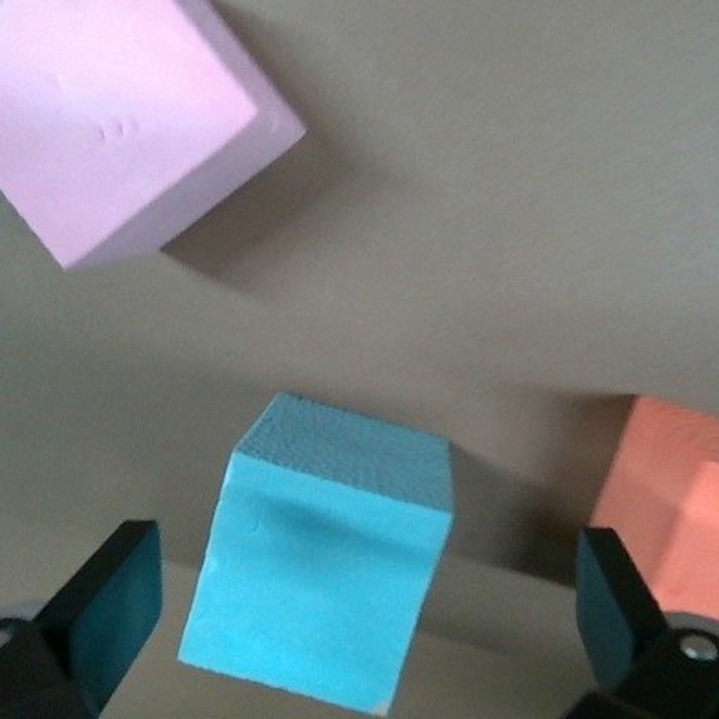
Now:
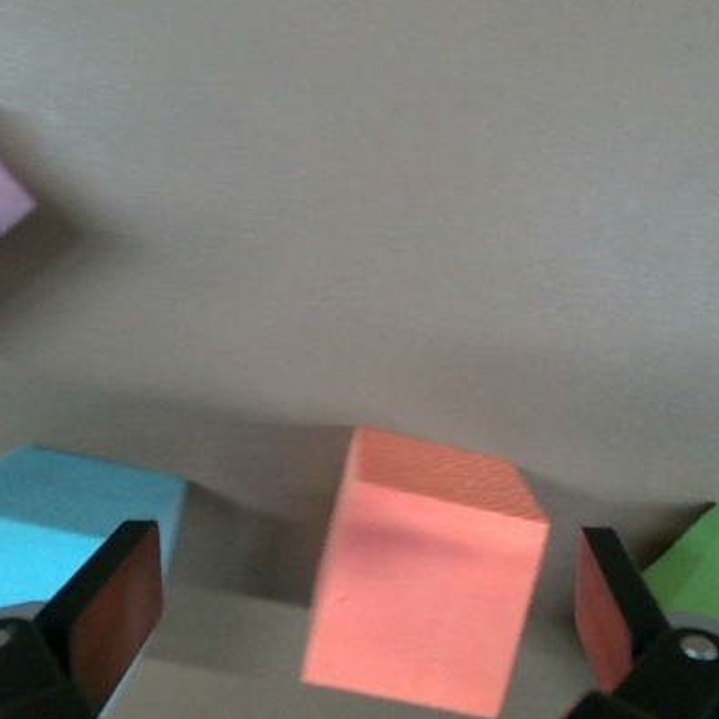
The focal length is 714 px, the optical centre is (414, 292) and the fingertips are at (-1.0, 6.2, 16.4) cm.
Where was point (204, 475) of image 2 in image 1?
[465, 438]
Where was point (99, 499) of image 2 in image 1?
[387, 458]
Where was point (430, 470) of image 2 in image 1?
out of view
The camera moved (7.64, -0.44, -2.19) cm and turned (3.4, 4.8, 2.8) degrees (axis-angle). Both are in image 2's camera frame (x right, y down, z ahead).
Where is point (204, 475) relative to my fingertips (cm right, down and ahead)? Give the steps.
Same point in image 1: (465, 438)
Lens distortion: small
Without the rotation = (465, 438) rotated by (-3.4, -4.8, -2.8) degrees = (414, 481)
Disparity in x = 414 - 204 = 210 px
Pixels from centre = 414 - 414 = 0 px
Depth = (focal length · move right - pixels from centre · move ahead) / disparity = (714 · 7.64 - 0 · (-2.19)) / 210 = (5454.96 - 0) / 210 = 5454.96 / 210 = 26.0 cm
Right of the camera = (x - centre x) · depth / focal length = (204 - 414) · 26.0 / 714 = -7.6 cm
Down from the camera = (y - centre y) · depth / focal length = (475 - 292) · 26.0 / 714 = 6.7 cm
From the fingertips = (right, down, depth) - fingertips = (-7.6, 6.7, 26.0) - (-1.0, 6.2, 16.4) = (-6.6, 0.5, 9.6) cm
Between the fingers? no
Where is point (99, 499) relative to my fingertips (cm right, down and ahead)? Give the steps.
Same point in image 1: (387, 458)
Lens distortion: small
Without the rotation = (387, 458) rotated by (-3.4, -4.8, -2.8) degrees = (335, 507)
Disparity in x = 335 - 99 = 236 px
Pixels from centre = 335 - 414 = -79 px
Depth = (focal length · move right - pixels from centre · move ahead) / disparity = (714 · 7.64 - (-79) · (-2.19)) / 236 = (5454.96 - 173.01) / 236 = 5281.95 / 236 = 22.4 cm
Right of the camera ≈ -10.0 cm
Down from the camera ≈ 6.6 cm
From the fingertips = (right, down, depth) - fingertips = (-10.0, 6.6, 22.4) - (-1.0, 6.2, 16.4) = (-9.0, 0.4, 6.0) cm
Between the fingers? no
